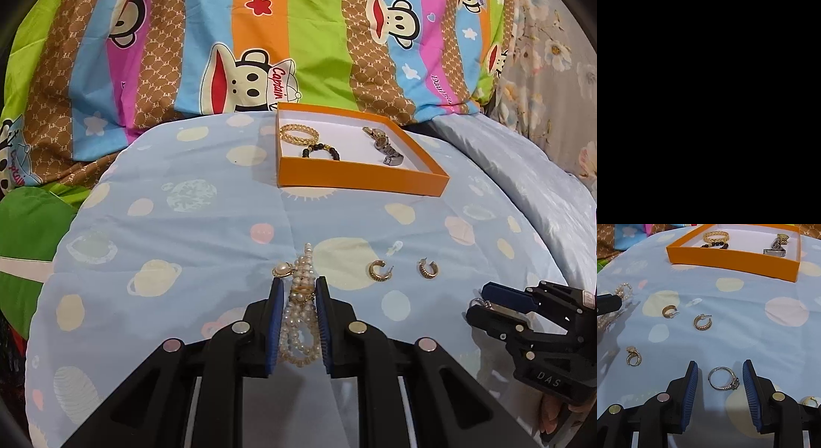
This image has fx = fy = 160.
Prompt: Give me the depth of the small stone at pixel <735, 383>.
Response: 12.5 cm

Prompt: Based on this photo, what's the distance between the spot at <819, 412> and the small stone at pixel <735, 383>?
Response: 7.2 cm

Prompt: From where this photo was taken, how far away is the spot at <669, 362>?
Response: 14.7 cm

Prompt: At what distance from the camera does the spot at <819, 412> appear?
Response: 6.1 cm

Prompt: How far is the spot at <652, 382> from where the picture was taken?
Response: 13.7 cm

